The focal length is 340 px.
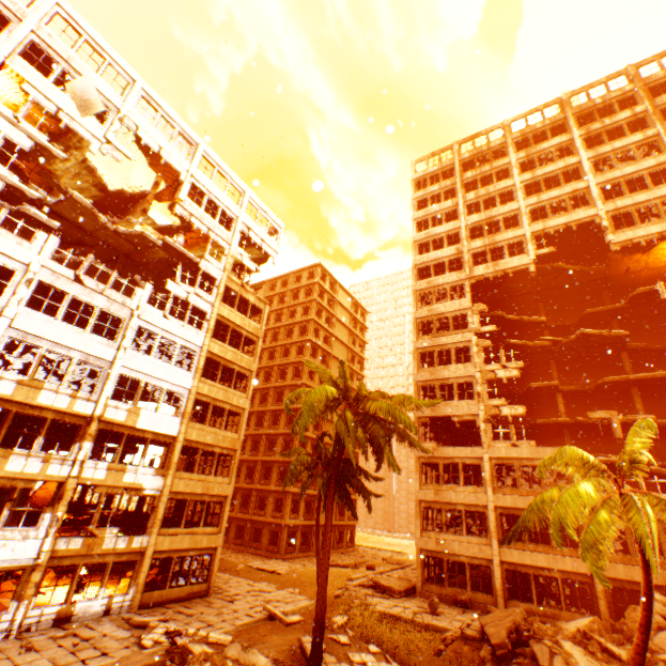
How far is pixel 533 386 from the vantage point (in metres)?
28.4

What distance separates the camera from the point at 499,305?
3399cm

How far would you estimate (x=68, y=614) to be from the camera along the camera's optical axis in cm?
1529

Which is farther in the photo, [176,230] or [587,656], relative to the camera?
[176,230]

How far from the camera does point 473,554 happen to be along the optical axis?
21549mm

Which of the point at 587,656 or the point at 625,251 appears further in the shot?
the point at 625,251

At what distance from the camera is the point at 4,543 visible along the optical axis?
45.6 feet

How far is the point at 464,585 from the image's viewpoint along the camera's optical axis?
81.9 ft

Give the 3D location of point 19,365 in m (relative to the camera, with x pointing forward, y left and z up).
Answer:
(21.72, 19.83, -2.04)

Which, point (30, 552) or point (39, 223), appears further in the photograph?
point (39, 223)

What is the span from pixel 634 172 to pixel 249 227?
101 feet

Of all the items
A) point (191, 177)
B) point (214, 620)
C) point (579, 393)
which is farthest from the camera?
point (579, 393)

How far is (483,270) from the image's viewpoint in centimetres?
2954

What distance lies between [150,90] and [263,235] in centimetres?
1250

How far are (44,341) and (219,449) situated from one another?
39.5 feet

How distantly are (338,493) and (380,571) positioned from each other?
1761 cm

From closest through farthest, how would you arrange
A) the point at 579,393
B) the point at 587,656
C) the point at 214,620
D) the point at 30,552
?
the point at 587,656 → the point at 30,552 → the point at 214,620 → the point at 579,393

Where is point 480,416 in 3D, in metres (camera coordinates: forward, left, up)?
(24.68, -10.69, -6.06)

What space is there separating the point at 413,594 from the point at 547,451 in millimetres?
12893

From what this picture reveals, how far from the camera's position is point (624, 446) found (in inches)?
457

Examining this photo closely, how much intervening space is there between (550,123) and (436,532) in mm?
37084

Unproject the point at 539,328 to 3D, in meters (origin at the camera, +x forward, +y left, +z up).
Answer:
(31.63, -19.11, 0.38)

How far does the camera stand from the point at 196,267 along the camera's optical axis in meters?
25.4
